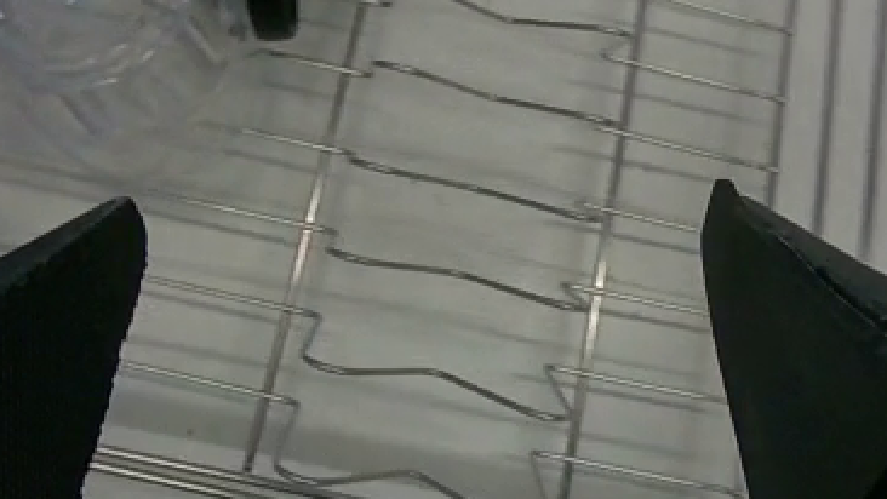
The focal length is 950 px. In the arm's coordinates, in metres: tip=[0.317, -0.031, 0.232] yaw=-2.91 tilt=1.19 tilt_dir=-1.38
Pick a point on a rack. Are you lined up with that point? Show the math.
Rack: at (422, 386)
Where the gripper would land if it went straight down: (383, 375)
Offset right in the picture ≈ 0.015 m
Offset up in the picture ≈ -0.003 m
Picture right, in the arm's axes = (cos(yaw), sin(yaw)) = (cos(-2.91), sin(-2.91)) = (-0.973, -0.230)
Picture up, in the arm's axes = (-sin(yaw), cos(yaw)) = (0.230, -0.973)
Move = offset right * picture right + offset up * picture up = 0.015 * (-0.973, -0.230) + (-0.003) * (0.230, -0.973) = (-0.015, -0.001) m
Target = tip + move = (0.317, -0.031) + (-0.015, -0.001) = (0.302, -0.032) m
Length of the move = sqrt((-0.015)^2 + (-0.001)^2) = 0.015 m
Lined up (within 0.02 m)? 0.015 < 0.02, so yes
